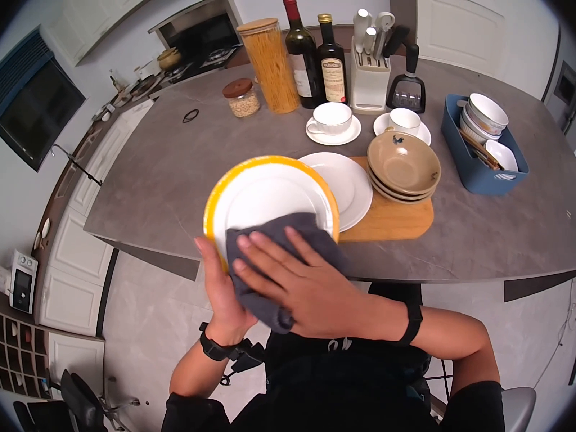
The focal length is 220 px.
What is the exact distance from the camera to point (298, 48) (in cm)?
41.6

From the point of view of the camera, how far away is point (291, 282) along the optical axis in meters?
0.257

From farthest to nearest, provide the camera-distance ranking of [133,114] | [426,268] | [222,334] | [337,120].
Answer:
[133,114]
[337,120]
[426,268]
[222,334]

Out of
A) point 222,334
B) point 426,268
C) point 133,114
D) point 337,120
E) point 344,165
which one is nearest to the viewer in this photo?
point 222,334

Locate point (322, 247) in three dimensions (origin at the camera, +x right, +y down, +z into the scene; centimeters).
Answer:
(4.6, 4.2, 29.3)

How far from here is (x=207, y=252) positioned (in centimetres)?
24.2

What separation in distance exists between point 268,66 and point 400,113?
13.16 inches

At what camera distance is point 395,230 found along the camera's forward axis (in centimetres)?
36.1

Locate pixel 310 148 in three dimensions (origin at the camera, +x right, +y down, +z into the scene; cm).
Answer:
(5.2, -16.0, 50.5)

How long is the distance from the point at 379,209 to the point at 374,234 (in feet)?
0.162

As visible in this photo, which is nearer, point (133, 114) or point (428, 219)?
point (428, 219)

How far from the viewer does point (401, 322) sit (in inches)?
9.35

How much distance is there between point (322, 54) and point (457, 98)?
35.4 centimetres

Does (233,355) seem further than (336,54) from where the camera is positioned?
No

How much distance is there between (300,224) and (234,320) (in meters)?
0.151

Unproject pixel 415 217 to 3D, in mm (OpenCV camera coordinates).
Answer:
(234, 2, 361)

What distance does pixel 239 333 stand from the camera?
273mm

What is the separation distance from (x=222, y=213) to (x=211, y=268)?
0.231 feet

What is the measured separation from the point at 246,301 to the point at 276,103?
53.2 centimetres

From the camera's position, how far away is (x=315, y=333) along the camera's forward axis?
0.248 m

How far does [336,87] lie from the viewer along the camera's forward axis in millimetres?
486

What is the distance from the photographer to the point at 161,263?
80.0 centimetres
